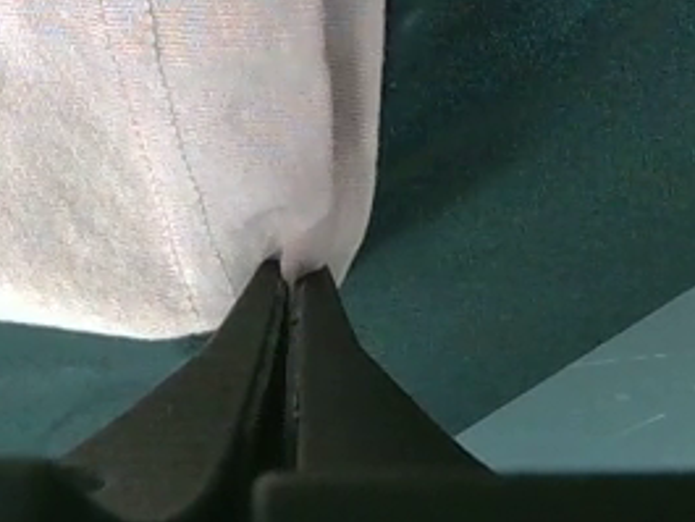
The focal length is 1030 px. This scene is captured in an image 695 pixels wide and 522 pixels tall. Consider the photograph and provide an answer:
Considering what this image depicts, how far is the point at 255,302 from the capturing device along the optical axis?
126mm

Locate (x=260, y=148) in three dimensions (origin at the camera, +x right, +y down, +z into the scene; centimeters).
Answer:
(-1.1, -1.4, 12.5)

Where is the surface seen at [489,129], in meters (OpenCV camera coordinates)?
(0.018, -0.017, 0.130)

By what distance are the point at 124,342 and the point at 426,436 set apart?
0.09 m

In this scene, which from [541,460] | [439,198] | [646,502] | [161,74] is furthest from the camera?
[541,460]

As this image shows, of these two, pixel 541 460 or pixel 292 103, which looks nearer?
pixel 292 103

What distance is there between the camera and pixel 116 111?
121 mm

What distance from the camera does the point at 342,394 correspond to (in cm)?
9.6

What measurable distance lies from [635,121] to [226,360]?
2.40 inches

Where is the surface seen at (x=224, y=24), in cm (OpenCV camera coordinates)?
(-1.4, -2.6, 11.1)

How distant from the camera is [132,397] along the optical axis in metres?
0.18

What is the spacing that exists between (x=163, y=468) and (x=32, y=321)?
8.2 cm

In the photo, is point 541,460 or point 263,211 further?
point 541,460

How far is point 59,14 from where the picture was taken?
0.11 meters

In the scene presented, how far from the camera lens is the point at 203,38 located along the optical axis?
112 millimetres

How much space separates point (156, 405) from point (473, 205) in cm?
6.2

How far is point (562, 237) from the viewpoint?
148mm

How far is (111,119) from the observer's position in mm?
122

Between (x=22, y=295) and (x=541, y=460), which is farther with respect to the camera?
(x=541, y=460)

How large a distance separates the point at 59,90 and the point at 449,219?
0.06 m

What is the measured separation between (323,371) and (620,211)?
0.198 ft

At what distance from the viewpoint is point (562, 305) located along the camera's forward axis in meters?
0.16

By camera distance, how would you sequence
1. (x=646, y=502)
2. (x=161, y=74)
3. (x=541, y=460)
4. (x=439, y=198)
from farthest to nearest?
(x=541, y=460) → (x=439, y=198) → (x=161, y=74) → (x=646, y=502)
